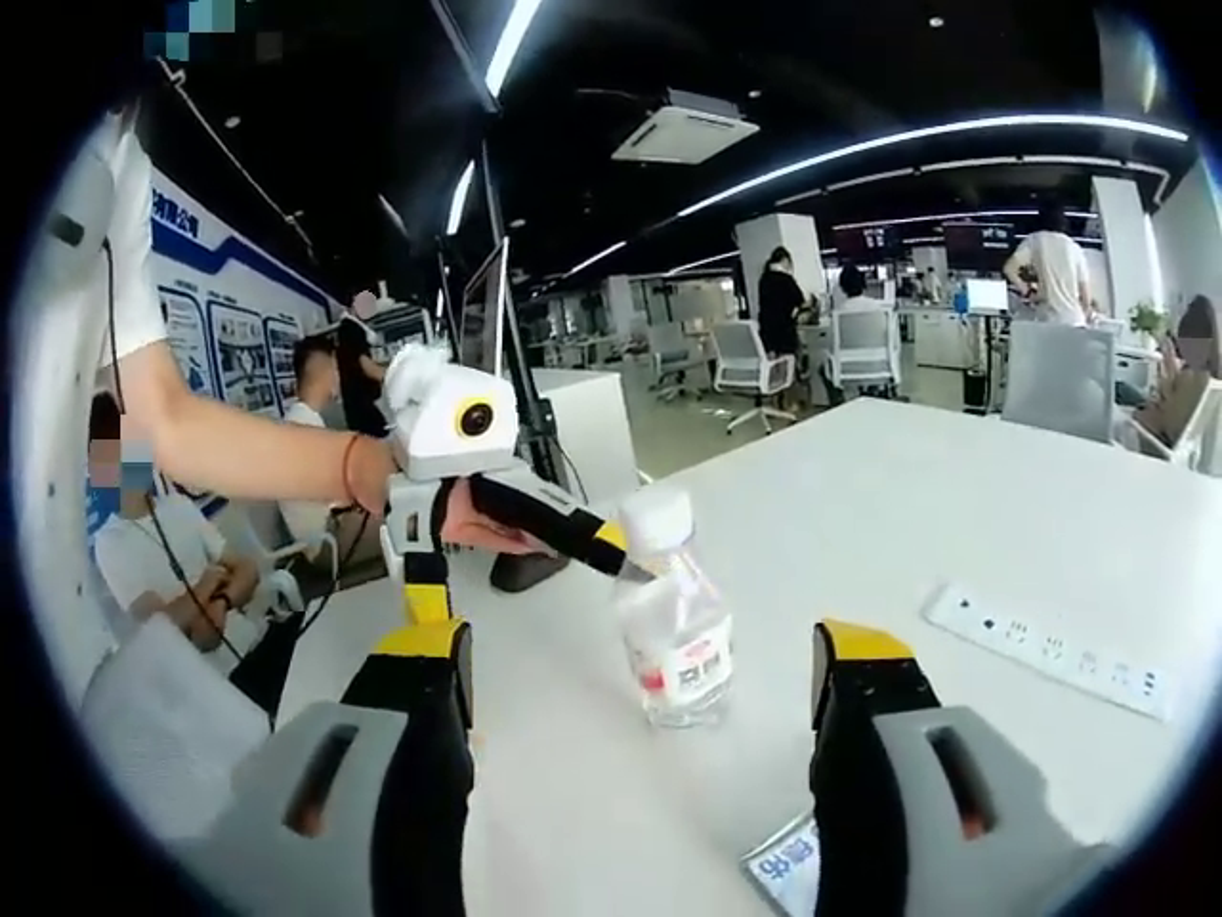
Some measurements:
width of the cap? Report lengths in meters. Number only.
0.030
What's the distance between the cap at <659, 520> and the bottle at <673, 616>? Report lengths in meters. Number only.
0.047
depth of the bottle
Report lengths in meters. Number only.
0.168
